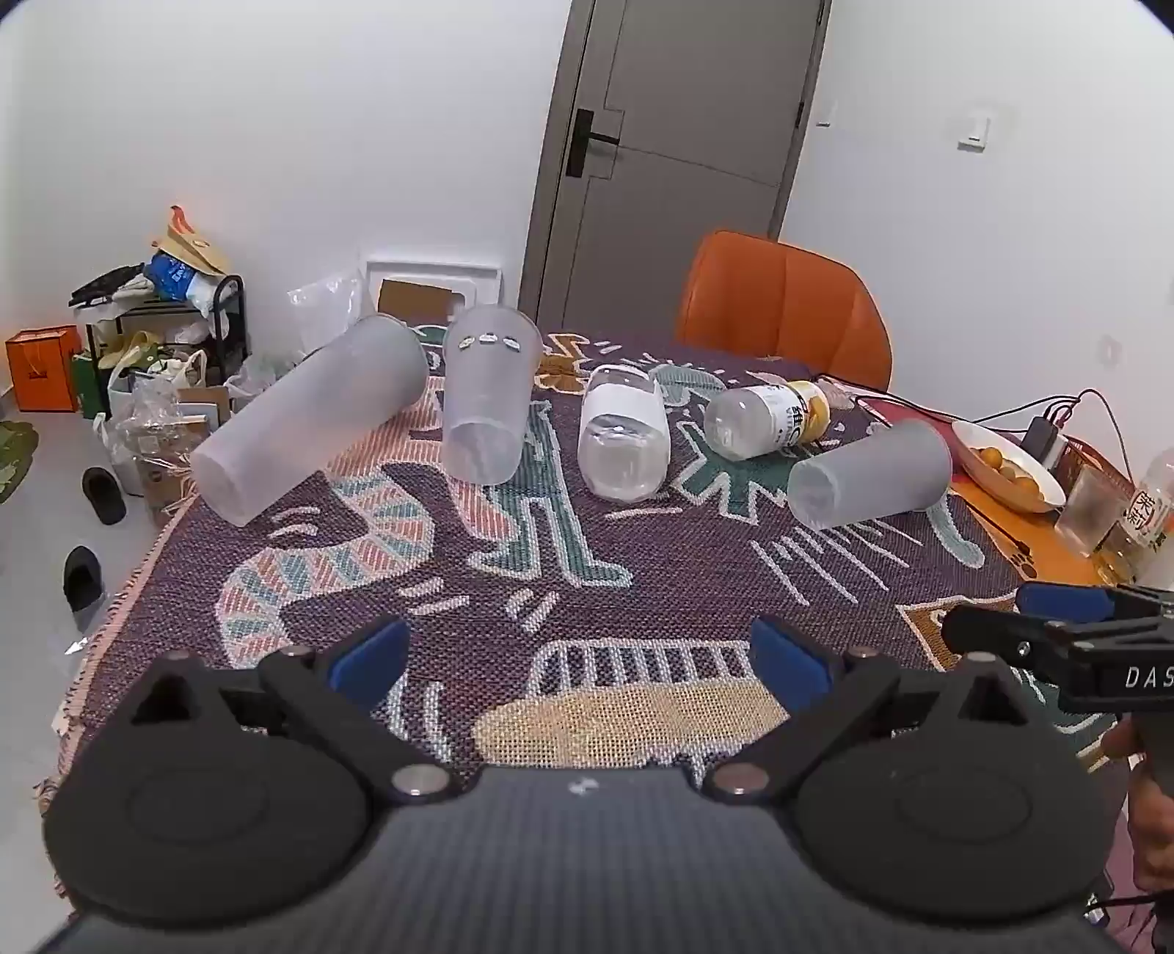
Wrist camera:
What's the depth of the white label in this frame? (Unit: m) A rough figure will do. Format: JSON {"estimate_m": 0.38}
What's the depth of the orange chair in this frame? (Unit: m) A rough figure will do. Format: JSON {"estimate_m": 0.97}
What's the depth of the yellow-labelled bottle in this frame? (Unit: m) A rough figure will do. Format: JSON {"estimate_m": 0.44}
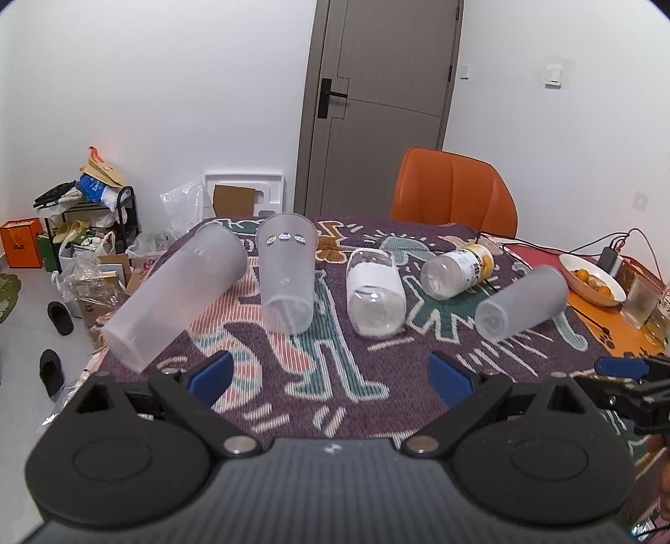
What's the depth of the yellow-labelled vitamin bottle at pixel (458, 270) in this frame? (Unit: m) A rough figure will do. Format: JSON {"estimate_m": 0.41}
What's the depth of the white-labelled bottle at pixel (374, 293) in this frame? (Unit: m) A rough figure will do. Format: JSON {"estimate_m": 0.33}
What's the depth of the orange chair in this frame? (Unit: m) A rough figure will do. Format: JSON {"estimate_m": 0.94}
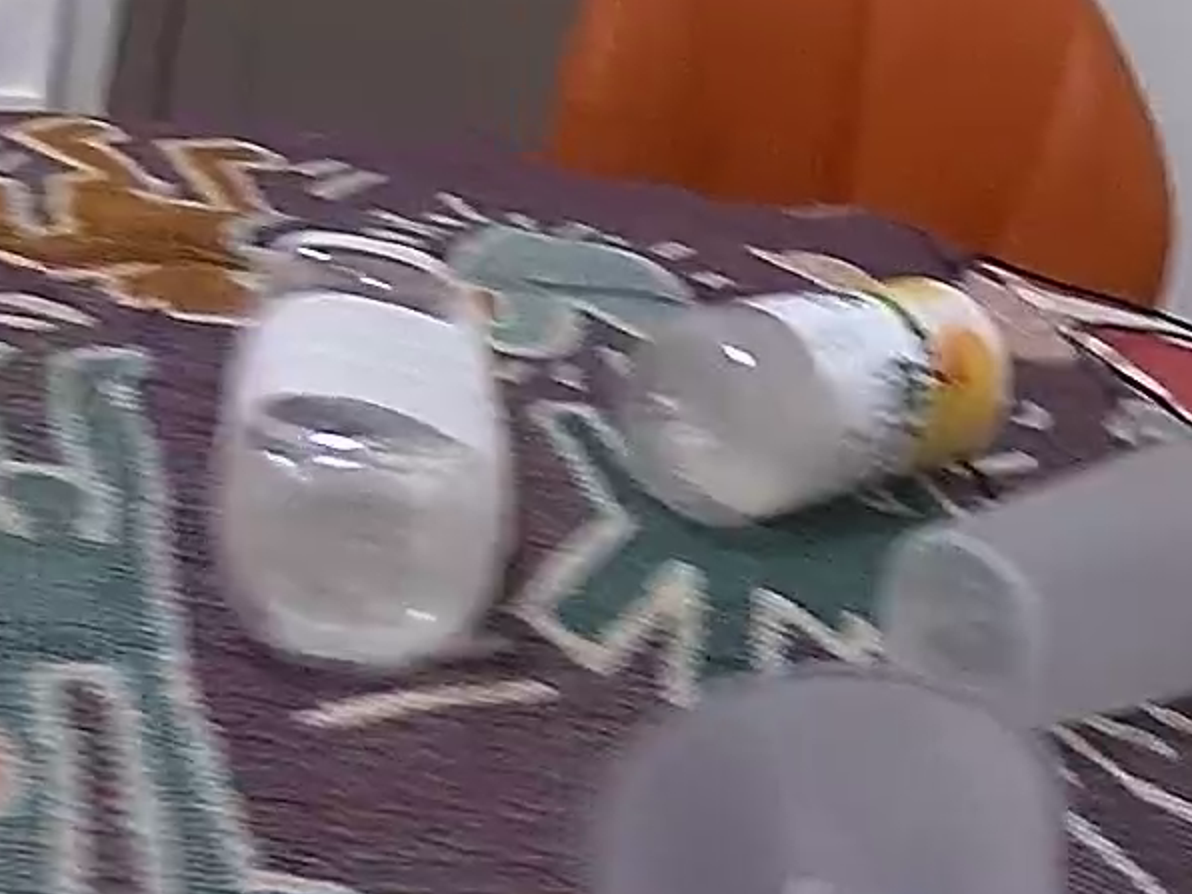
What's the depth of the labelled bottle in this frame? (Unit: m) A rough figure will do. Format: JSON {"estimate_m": 0.40}
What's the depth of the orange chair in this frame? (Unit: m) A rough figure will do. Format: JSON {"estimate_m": 0.94}
